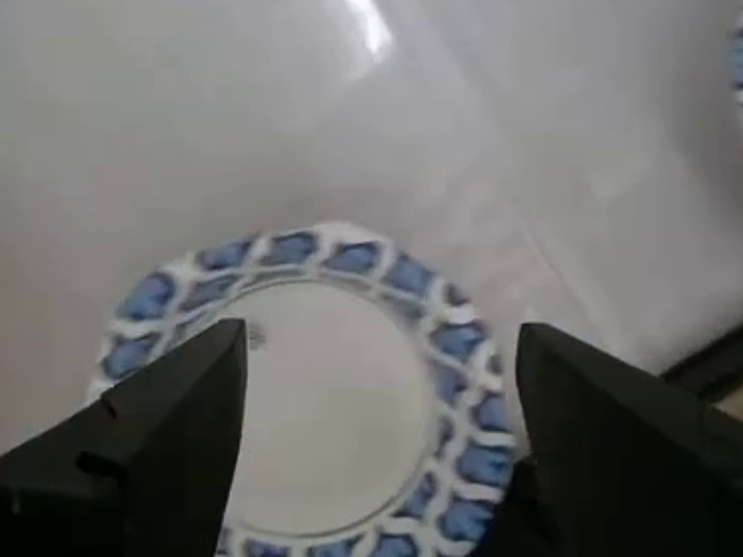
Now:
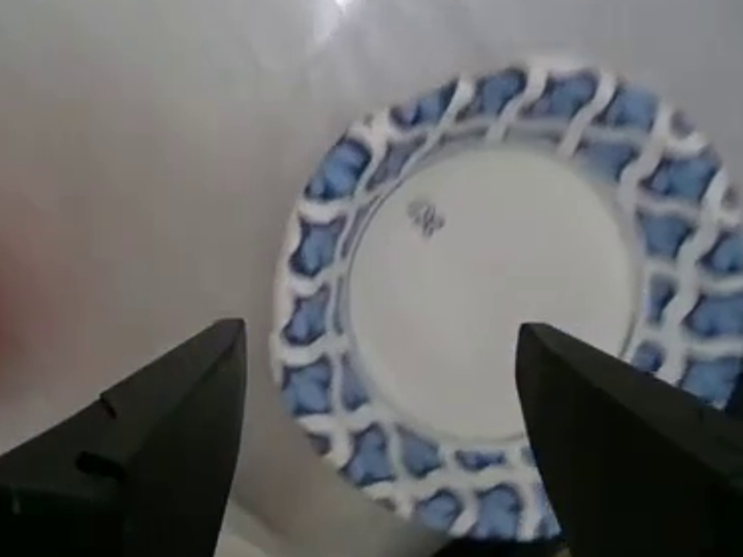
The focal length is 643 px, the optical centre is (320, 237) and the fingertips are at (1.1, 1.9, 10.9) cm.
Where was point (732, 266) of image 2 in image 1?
[490, 425]
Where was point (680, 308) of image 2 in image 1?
[455, 448]
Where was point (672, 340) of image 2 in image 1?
[446, 475]
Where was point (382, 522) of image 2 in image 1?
out of view
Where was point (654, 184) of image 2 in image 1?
[436, 340]
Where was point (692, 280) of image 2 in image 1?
[464, 426]
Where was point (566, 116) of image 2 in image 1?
[359, 273]
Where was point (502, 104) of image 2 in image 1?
[303, 256]
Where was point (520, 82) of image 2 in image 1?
[312, 244]
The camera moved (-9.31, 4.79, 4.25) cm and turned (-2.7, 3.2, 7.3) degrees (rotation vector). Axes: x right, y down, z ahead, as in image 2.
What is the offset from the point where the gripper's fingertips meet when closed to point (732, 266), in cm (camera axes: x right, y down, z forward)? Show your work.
Match in image 1: (490, 425)
Lens distortion: small
With the camera's turn undone = (490, 425) rotated by (2.7, -3.2, -7.3) degrees = (470, 370)
Parallax in x = 470 − 732 = -262 px
Pixels from centre = 470 − 320 = 150 px
Depth = (focal length × move right − pixels from centre × move ahead) / parallax = (643 × (-9.31) − 150 × 4.25) / (-262) = (-5986.33 − 637.5) / (-262) = -6623.83 / (-262) = 25.3 cm
Right of the camera ≈ 16.4 cm
Down from the camera ≈ 1.2 cm
From the fingertips = (right, down, depth) − fingertips = (16.4, 1.2, 25.3) − (1.1, 1.9, 10.9) = (15.3, -0.7, 14.4) cm
Is that point where the fingertips would close? no
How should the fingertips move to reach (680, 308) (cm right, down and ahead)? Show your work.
Match in image 1: (455, 448)
Lens distortion: small
With the camera's turn undone = (455, 448) rotated by (2.7, -3.2, -7.3) degrees = (440, 397)
Parallax in x = 440 − 680 = -240 px
Pixels from centre = 440 − 320 = 120 px
Depth = (focal length × move right − pixels from centre × move ahead) / parallax = (643 × (-9.31) − 120 × 4.25) / (-240) = (-5986.33 − 510) / (-240) = -6496.33 / (-240) = 27.1 cm
Right of the camera = (x − centre x) × depth / focal length = (680 − 320) × 27.1 / 643 = 15.2 cm
Down from the camera = (y − centre y) × depth / focal length = (308 − 237) × 27.1 / 643 = 3.0 cm
From the fingertips = (right, down, depth) − fingertips = (15.2, 3.0, 27.1) − (1.1, 1.9, 10.9) = (14.1, 1.1, 16.2) cm
Is that point where the fingertips would close? no
